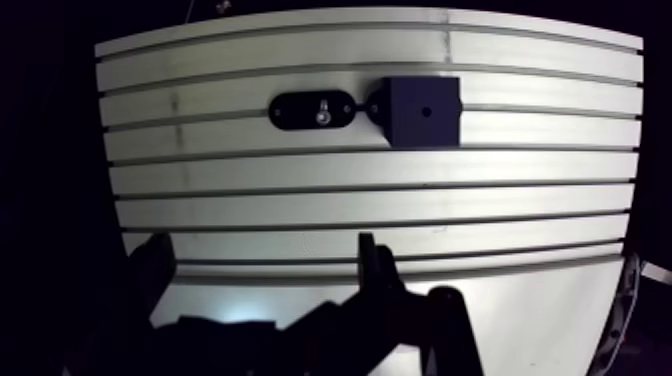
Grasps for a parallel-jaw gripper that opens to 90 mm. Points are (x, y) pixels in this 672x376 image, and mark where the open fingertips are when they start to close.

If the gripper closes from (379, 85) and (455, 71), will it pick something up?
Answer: Yes

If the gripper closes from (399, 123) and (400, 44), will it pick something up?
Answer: No

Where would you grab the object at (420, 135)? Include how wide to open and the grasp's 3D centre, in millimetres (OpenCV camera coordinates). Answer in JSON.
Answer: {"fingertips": [[411, 148], [418, 69]], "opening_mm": 90, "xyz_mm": [93, -99, 411]}

